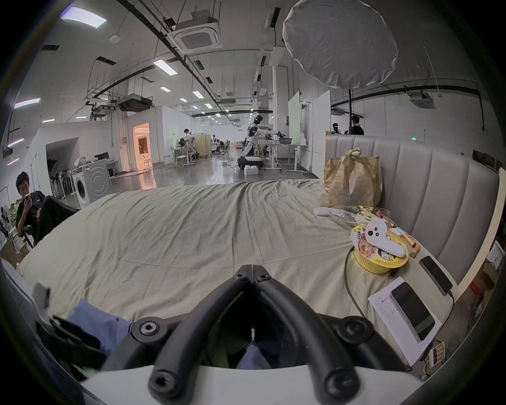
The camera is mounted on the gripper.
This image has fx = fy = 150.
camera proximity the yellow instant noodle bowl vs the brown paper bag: The yellow instant noodle bowl.
